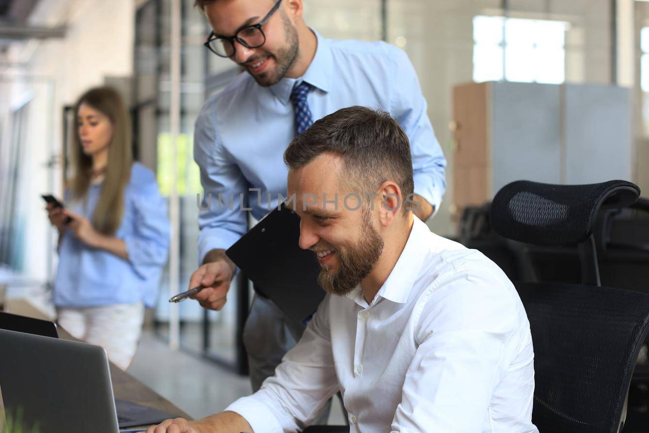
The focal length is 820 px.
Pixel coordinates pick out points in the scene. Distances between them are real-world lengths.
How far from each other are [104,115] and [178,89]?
4169mm

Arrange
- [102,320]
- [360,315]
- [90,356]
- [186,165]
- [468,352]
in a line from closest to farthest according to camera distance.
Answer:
[90,356] → [468,352] → [360,315] → [102,320] → [186,165]

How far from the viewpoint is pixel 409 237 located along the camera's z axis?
144cm

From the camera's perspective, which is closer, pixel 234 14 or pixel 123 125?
pixel 234 14

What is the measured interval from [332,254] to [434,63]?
596 centimetres

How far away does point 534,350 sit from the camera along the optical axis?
5.40ft

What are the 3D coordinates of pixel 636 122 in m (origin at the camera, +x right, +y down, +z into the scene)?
(3.04, -0.92, 8.08)

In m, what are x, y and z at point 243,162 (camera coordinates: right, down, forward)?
(-0.21, -0.14, 2.09)

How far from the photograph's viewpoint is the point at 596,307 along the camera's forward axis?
5.18 ft

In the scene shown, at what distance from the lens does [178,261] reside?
7.42 m

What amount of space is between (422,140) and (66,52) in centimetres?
1070

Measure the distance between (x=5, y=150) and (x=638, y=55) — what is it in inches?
437

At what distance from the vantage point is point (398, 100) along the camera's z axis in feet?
6.79

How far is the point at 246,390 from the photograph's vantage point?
5.47 metres

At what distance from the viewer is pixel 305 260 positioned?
1.88 m

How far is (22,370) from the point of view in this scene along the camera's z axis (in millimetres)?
1109

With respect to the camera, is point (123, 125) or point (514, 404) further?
point (123, 125)

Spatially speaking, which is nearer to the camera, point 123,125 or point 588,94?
point 123,125

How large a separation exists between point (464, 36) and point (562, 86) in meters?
0.96

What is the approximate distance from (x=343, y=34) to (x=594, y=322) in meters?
5.48

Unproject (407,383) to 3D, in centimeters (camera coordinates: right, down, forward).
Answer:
(13, 25, 126)

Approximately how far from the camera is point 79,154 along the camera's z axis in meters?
3.33

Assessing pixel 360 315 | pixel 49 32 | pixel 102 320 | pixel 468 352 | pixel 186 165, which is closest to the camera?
pixel 468 352
